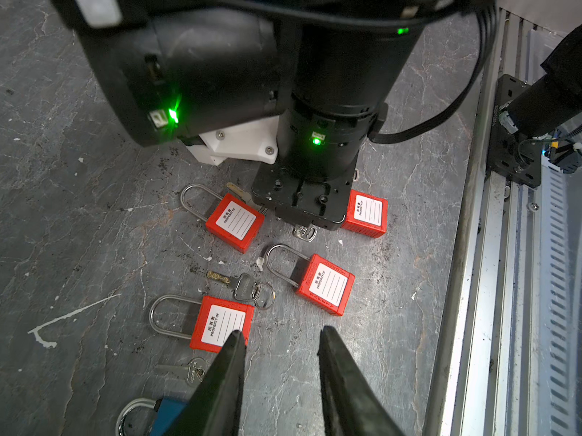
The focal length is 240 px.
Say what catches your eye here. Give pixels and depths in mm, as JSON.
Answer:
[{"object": "blue padlock", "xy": [168, 411], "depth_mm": 187}, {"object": "ringed key", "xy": [242, 287], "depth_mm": 235}, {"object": "red padlock", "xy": [222, 324], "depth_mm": 206}, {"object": "loose key", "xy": [187, 371], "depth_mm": 208}]

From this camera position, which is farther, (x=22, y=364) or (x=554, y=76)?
(x=554, y=76)

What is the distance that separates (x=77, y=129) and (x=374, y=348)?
380mm

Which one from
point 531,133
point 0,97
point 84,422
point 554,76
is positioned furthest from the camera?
point 531,133

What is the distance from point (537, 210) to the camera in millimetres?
333

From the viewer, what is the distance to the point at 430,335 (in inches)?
10.07

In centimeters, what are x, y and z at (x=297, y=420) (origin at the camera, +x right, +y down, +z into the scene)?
(0.5, 15.7, 21.2)

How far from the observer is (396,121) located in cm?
34.8

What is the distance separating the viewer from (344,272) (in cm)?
24.0

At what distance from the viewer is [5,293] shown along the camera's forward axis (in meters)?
0.202

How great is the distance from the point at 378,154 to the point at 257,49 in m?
0.279

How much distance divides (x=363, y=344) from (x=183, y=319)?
6.64 inches

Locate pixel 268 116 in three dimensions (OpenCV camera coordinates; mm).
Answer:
(-9, -39, 99)

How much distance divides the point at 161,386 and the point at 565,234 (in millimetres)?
486

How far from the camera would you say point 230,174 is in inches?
10.84

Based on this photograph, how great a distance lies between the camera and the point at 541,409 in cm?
24.8

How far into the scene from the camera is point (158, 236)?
0.785ft

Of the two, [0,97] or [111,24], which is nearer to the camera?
[111,24]
